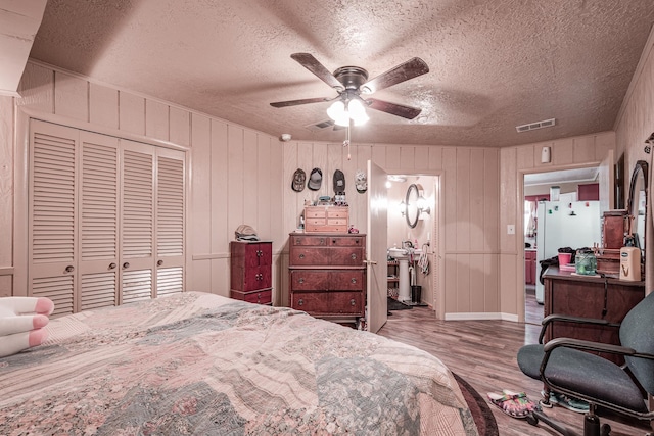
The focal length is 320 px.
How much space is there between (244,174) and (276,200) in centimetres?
59

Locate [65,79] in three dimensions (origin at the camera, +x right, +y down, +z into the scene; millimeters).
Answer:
(-1965, -1046, 2389)

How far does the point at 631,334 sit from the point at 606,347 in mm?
352

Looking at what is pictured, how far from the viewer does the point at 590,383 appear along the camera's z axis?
159 cm

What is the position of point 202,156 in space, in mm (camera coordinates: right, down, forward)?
(-1301, -643, 3326)

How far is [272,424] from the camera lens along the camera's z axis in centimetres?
83

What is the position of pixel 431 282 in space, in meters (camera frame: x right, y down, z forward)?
(1.68, 1.03, 5.08)

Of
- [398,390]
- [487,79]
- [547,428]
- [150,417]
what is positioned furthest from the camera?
[487,79]

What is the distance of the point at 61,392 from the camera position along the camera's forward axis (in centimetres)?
91

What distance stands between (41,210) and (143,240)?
73 centimetres

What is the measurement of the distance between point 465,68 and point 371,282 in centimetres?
220

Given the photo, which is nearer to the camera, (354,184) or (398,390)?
(398,390)

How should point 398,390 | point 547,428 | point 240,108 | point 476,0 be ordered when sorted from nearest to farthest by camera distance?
point 398,390 < point 476,0 < point 547,428 < point 240,108

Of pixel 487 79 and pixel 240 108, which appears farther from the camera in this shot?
pixel 240 108

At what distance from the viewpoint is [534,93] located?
2.73 metres

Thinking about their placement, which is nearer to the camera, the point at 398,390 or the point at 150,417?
the point at 150,417

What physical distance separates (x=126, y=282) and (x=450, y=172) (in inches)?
160

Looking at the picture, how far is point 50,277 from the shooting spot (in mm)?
2291

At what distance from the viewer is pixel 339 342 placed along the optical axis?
134 centimetres

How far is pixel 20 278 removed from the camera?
7.05 feet

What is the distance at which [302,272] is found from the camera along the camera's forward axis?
369cm

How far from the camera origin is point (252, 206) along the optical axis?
385cm

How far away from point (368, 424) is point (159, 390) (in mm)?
612
